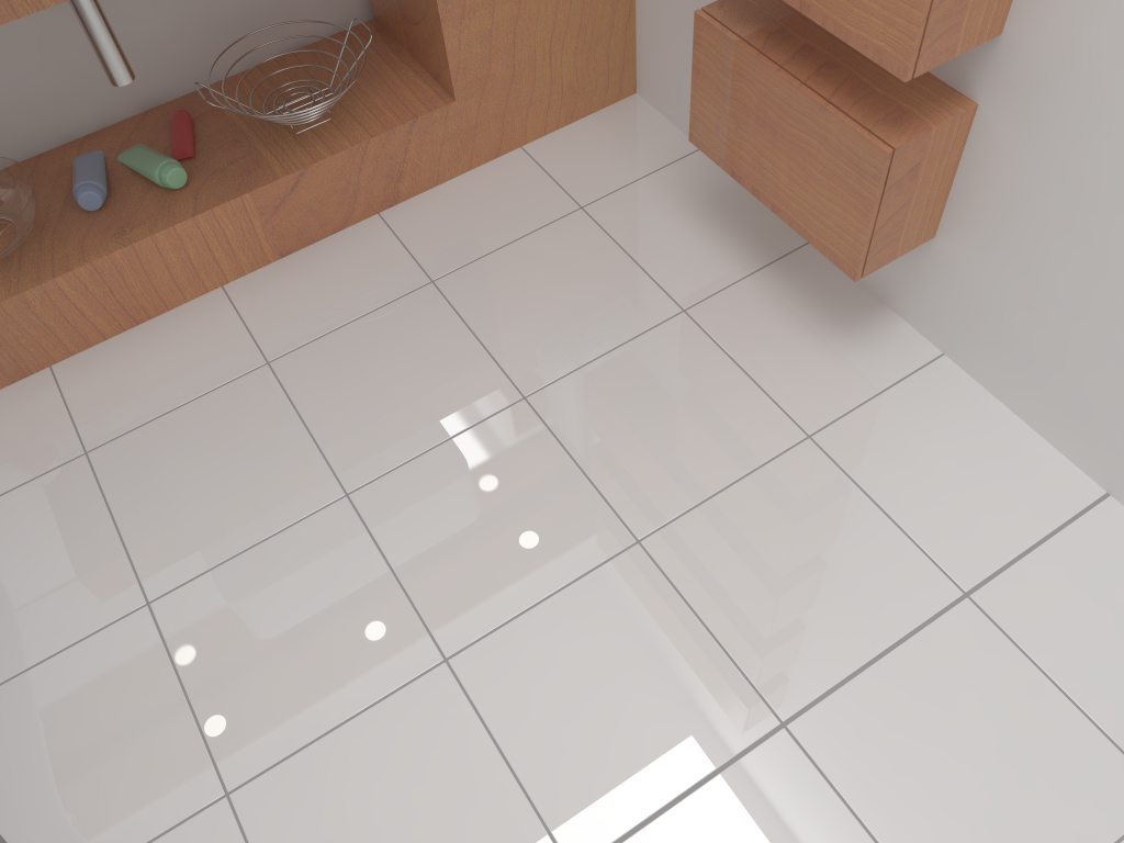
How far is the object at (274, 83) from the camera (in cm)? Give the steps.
Edges: (197, 83), (355, 82)
Physical size ≈ 29.4 cm
Apparent size = √((355 - 197)² + (83 - 82)²) = 158 px
Focal length ≈ 970 px
Depth = focal length × physical size / apparent size = 970 × 29.4 / 158 = 180.5 cm
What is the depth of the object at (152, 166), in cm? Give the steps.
Edges: (124, 151), (186, 182)
Physical size ≈ 12.8 cm
Apparent size = √((186 - 124)² + (182 - 151)²) = 69 px
Depth = focal length × physical size / apparent size = 970 × 12.8 / 69 = 179.9 cm
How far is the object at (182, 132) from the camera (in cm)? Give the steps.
Edges: (181, 109), (183, 160)
Physical size ≈ 9.6 cm
Apparent size = √((183 - 181)² + (160 - 109)²) = 51 px
Depth = focal length × physical size / apparent size = 970 × 9.6 / 51 = 182.6 cm
